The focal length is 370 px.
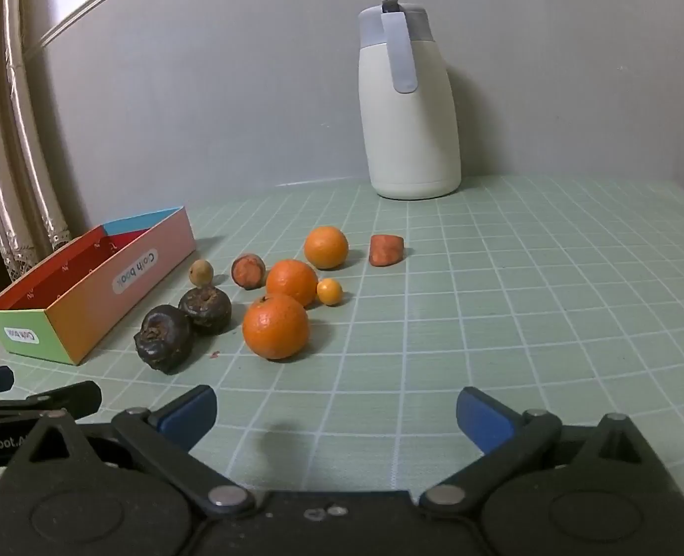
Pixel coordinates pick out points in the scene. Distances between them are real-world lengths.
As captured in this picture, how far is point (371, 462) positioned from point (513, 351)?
10.8 cm

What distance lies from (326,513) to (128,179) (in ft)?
2.723

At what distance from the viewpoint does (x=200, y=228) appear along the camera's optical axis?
532 millimetres

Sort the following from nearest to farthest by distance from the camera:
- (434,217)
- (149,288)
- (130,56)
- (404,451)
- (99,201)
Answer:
(404,451), (149,288), (434,217), (130,56), (99,201)

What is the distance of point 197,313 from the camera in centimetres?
25.6

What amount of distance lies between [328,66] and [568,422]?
1.889 ft

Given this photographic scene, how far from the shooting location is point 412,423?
163 mm

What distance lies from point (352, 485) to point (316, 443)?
3.1 cm

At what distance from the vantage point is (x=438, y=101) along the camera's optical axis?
411 millimetres

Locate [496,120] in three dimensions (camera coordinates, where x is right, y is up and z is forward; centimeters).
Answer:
(24.2, 25.1, 51.1)

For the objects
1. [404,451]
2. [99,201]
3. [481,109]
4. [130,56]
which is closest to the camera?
[404,451]

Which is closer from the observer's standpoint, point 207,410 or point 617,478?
point 617,478

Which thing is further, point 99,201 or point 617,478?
point 99,201

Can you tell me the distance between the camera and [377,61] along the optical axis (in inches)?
15.72

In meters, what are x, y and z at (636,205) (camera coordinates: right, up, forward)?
(0.394, 0.105, 0.373)

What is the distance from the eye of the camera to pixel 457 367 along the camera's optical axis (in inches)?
7.63

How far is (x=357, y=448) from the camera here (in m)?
0.154

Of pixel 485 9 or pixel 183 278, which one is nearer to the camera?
pixel 183 278

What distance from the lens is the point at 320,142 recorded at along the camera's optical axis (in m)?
0.589

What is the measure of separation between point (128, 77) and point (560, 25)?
79.3 cm

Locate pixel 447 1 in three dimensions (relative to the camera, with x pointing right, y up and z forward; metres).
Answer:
(0.163, 0.431, 0.437)

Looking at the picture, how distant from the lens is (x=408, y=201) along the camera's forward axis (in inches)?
18.58

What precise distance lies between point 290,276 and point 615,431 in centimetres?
22.8
